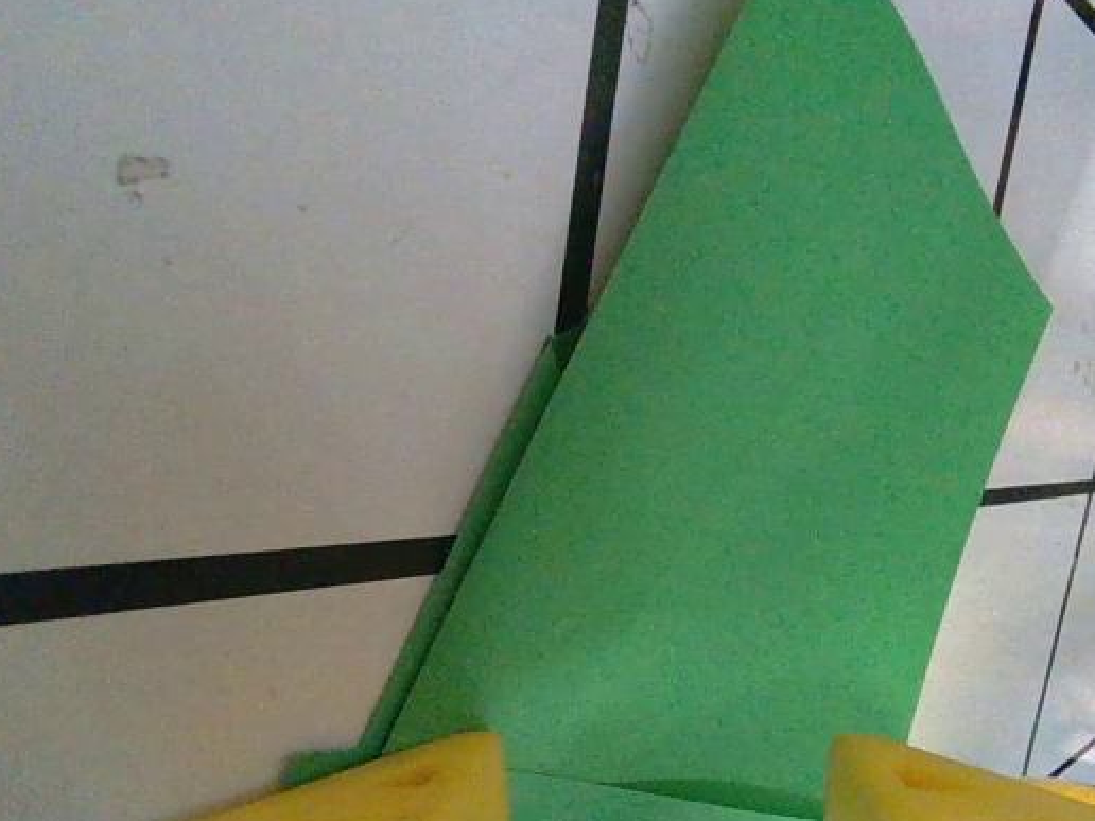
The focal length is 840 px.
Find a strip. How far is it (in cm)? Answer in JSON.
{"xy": [13, 599], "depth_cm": 6.0}
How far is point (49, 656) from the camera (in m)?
0.062
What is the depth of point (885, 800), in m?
0.074
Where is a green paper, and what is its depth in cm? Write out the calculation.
Pixel: (707, 584)
Edge pixels: (623, 784), (945, 120)
Apparent size = sqrt((945 - 623)^2 + (784 - 120)^2) = 738 px
Physical size ≈ 10.2 cm
Depth = focal length * physical size / apparent size = 840 * 10.2 / 738 = 11.6 cm
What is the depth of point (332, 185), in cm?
6.9
